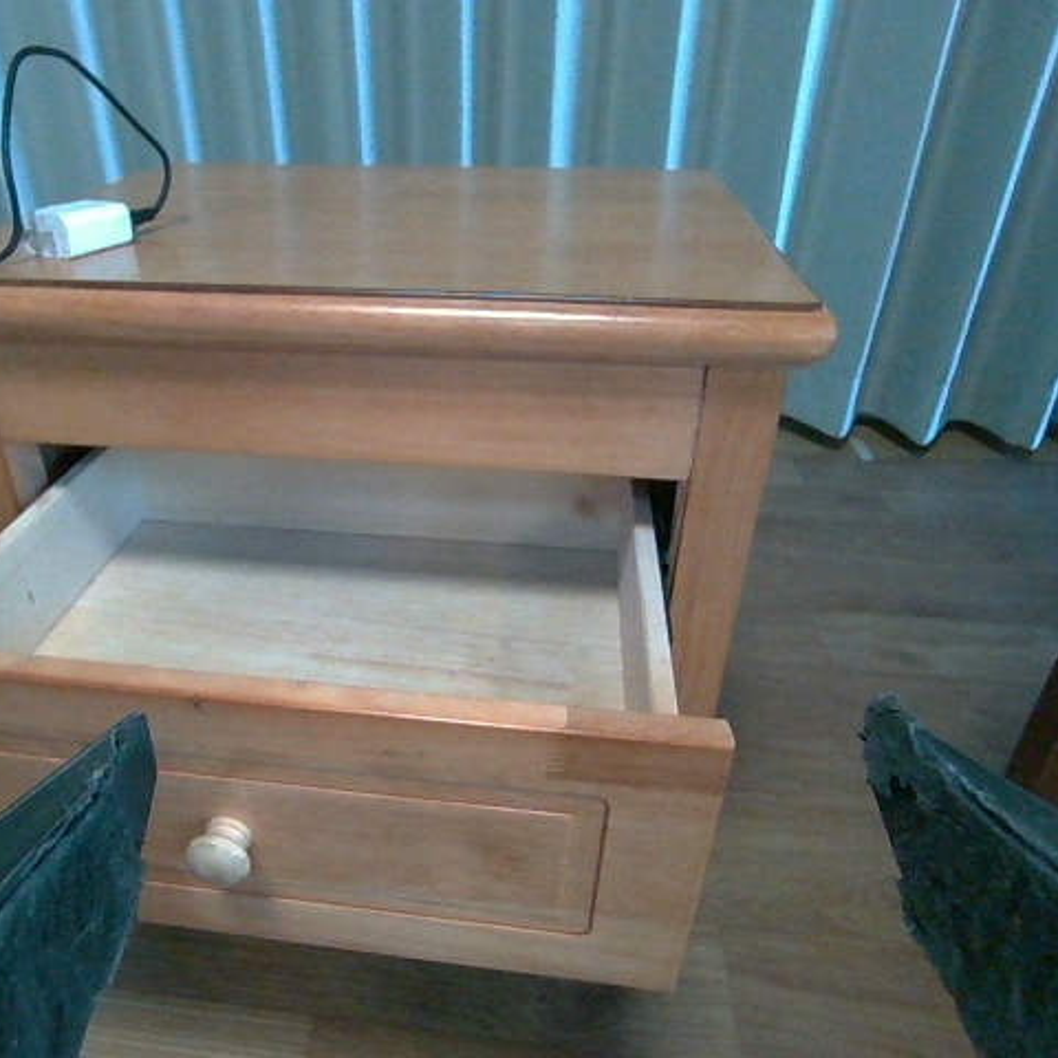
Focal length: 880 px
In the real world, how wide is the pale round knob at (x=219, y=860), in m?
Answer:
Best guess: 0.022 metres.
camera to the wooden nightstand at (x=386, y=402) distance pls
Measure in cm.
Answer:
It's 43.8 centimetres away.
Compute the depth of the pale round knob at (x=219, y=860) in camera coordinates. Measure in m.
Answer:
0.328 metres from the camera.
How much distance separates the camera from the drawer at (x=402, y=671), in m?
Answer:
0.485 metres or so.
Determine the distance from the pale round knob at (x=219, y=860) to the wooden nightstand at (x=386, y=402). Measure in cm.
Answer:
About 22.7 centimetres, straight-line.
